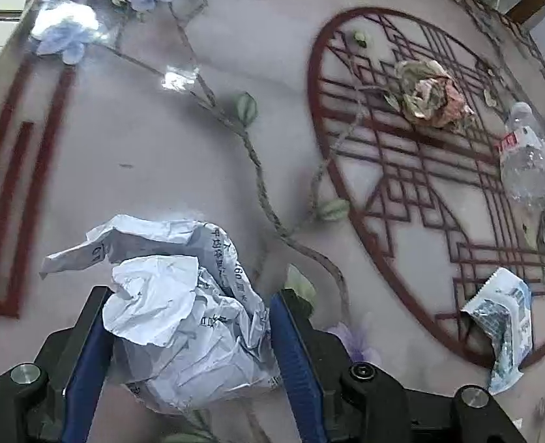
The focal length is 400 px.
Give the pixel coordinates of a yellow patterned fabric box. no yellow patterned fabric box in this image
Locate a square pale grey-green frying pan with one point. can't see any square pale grey-green frying pan
